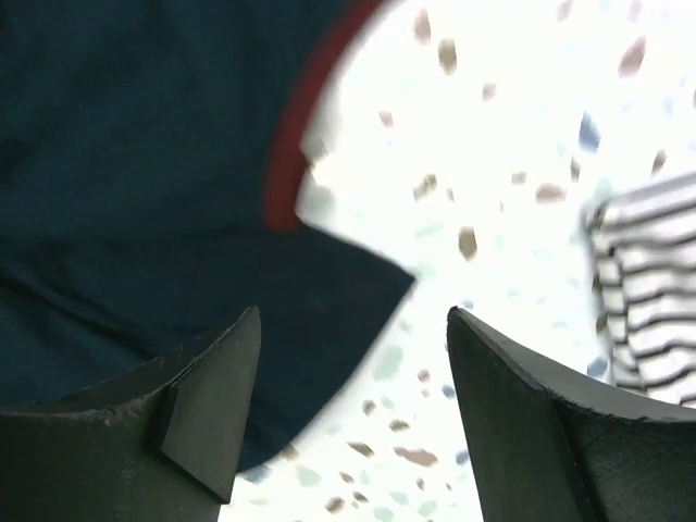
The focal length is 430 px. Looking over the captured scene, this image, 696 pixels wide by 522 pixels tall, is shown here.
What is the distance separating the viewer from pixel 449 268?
0.284 metres

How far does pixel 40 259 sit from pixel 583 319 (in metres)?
0.368

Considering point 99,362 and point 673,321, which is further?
point 99,362

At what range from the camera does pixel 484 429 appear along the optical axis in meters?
0.107

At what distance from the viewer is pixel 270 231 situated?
0.920 ft

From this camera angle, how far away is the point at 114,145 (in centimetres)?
27.5

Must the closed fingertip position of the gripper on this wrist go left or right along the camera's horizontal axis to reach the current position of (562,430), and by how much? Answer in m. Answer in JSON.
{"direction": "right", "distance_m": 0.034}

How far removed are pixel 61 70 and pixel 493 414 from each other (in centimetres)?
32.2

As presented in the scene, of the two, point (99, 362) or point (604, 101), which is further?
point (99, 362)

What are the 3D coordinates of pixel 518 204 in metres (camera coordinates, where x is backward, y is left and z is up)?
(-0.278, -0.105, 0.041)

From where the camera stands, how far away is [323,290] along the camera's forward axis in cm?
28.4

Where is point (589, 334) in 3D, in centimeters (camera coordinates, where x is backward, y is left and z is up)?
(-28.8, -15.8, -4.5)

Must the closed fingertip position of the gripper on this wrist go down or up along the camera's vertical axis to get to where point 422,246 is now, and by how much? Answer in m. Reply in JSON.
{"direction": "up", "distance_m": 0.032}

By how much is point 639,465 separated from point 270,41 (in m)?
0.284

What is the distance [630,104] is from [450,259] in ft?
0.491

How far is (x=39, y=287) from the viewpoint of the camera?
28.7cm

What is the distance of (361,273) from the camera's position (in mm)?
283

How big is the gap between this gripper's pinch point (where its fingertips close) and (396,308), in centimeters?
14.0

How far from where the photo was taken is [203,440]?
0.094 metres

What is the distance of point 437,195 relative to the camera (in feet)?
0.912

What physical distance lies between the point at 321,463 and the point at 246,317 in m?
0.208

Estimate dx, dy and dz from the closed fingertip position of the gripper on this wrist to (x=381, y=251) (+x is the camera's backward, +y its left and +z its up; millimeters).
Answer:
(-134, -17, 28)

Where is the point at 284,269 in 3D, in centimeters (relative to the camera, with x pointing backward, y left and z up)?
(-28.3, 4.8, -0.1)

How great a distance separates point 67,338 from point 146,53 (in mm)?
197
